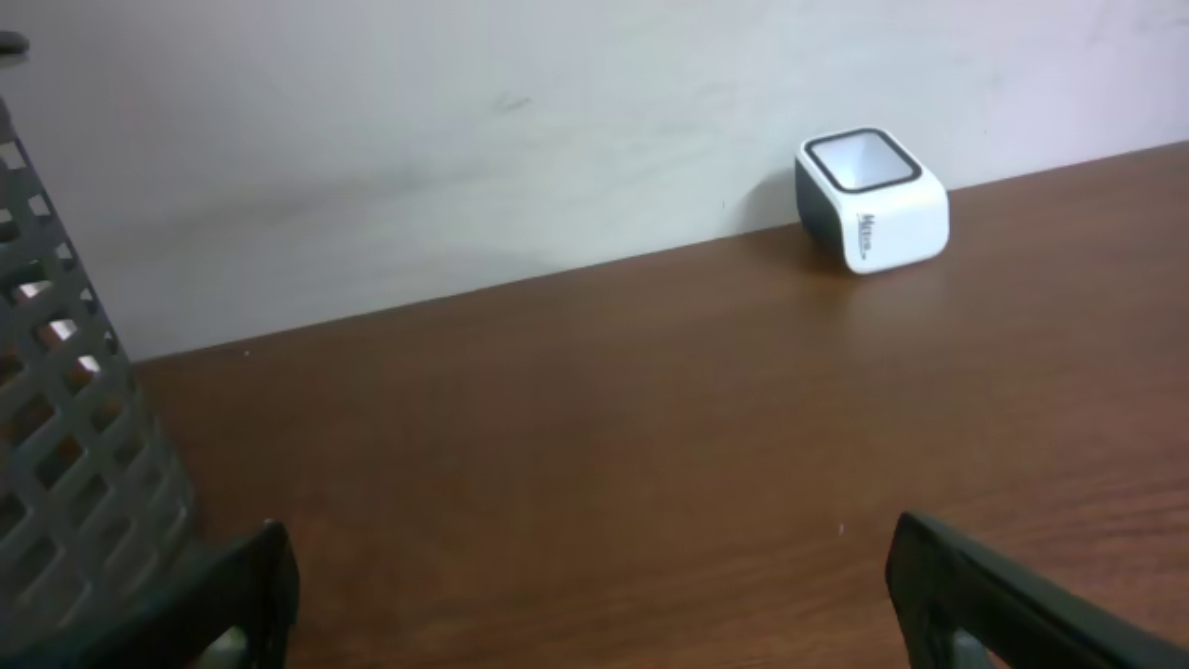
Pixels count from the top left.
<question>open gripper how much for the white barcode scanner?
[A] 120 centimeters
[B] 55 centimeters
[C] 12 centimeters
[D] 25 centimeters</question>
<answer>[C]</answer>
